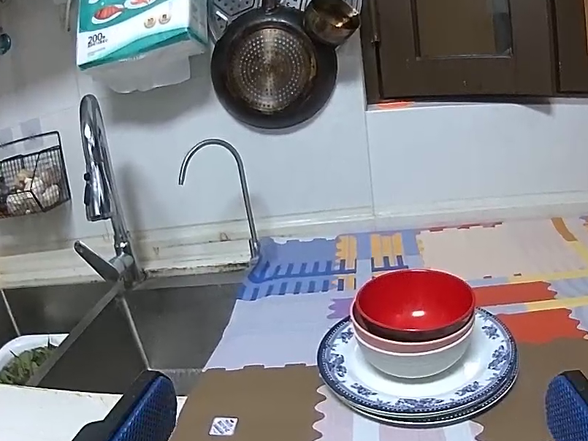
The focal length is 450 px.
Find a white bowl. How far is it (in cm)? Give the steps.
Location: (392, 363)
Endpoints: (366, 360), (467, 347)
Apparent size = sqrt((467 - 366)^2 + (360 - 347)^2) = 102 px
Real size: about 9.8 cm
Depth = focal length * real size / apparent size = 450 * 9.8 / 102 = 43.2 cm
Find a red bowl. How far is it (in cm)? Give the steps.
Location: (400, 304)
Endpoints: (353, 305), (475, 305)
Apparent size = 475 - 353 = 122 px
Real size: about 12.0 cm
Depth = focal length * real size / apparent size = 450 * 12.0 / 122 = 44.3 cm
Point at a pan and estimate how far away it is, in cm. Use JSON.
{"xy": [275, 77], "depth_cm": 70.6}
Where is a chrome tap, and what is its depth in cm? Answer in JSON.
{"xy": [104, 202], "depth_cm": 54.5}
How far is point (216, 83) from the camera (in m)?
0.723
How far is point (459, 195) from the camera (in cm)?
83.7
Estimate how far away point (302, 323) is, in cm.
58.7
